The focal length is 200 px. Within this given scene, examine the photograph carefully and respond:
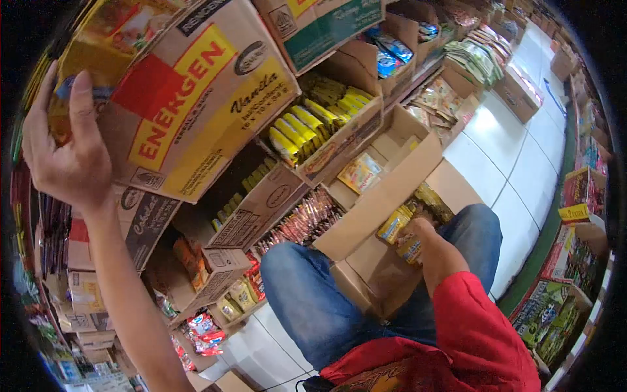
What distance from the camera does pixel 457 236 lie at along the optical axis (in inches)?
14.43

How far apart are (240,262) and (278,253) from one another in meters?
0.148

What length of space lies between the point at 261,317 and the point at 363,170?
731 millimetres

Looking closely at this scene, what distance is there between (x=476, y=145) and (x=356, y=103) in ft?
2.023

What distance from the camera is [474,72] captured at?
0.459m

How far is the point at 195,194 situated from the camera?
0.803ft

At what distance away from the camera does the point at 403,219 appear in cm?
60.1

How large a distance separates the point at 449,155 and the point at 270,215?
705 mm

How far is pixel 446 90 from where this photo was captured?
634mm

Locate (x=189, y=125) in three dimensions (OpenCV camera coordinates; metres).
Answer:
(-0.120, -0.076, 0.158)

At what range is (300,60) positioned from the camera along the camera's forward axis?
0.220m

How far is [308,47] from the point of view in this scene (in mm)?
209

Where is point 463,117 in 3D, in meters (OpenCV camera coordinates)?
(0.568, -0.327, 0.548)

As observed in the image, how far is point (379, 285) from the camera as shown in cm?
62.9

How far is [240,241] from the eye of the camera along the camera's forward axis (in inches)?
22.63

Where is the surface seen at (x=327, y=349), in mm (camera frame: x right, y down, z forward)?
(34, 327, 367)
